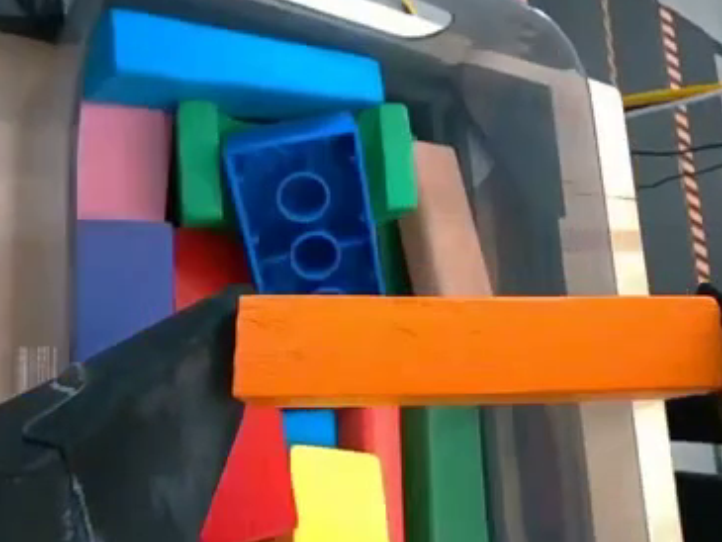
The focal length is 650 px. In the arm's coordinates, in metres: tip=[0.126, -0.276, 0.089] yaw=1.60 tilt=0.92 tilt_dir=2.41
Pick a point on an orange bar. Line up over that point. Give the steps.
Orange bar: at (479, 349)
Spot straight below the gripper: (492, 317)
Error right in the image ≈ -0.015 m
Error up in the image ≈ -0.007 m
Image right, in the arm's axes = (cos(yaw), sin(yaw)) = (cos(1.60), sin(1.60)) = (-0.029, 1.000)
Image up, in the arm's axes = (-sin(yaw), cos(yaw)) = (-1.000, -0.029)
Move = error right × image right + error up × image up = -0.015 × (-0.029, 1.000) + (-0.007) × (-1.000, -0.029) = (0.007, -0.015) m
Target = tip + move = (0.126, -0.276) + (0.007, -0.015) = (0.133, -0.291) m
Distance to move = √(0.007² + (-0.015)²) = 0.017 m
Lined up to begin with (within 0.02 m)? 0.017 < 0.02, so yes
